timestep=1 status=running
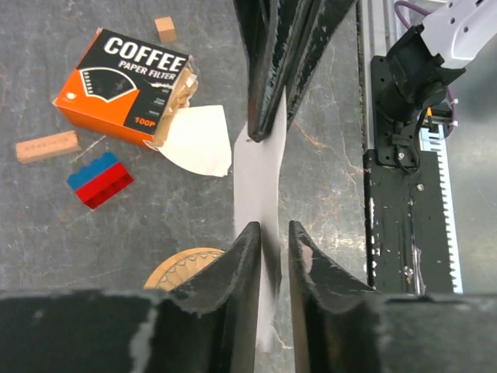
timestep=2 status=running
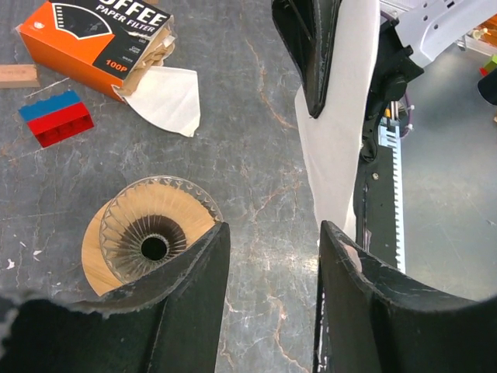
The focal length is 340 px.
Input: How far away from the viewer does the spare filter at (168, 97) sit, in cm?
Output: around 47.9 cm
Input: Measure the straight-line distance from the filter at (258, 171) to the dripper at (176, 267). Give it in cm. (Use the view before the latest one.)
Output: around 22.9 cm
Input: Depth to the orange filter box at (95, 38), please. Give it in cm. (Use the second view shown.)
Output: around 43.6 cm
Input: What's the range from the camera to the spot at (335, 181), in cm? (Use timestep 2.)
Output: around 17.6 cm
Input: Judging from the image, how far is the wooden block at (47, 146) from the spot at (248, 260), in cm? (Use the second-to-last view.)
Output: around 45.7 cm
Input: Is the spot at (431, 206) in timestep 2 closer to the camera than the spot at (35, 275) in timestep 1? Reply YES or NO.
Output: NO
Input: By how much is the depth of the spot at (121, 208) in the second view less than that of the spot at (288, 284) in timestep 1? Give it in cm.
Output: 10.9 cm
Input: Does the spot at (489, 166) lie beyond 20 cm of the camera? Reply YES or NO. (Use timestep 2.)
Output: YES
